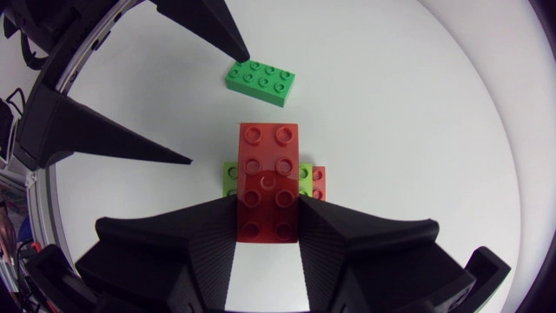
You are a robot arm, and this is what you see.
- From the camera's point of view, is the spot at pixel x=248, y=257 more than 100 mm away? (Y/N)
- Y.
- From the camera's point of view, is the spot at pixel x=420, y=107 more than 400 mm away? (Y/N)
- N.
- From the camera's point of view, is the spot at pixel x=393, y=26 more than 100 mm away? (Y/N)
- Y.
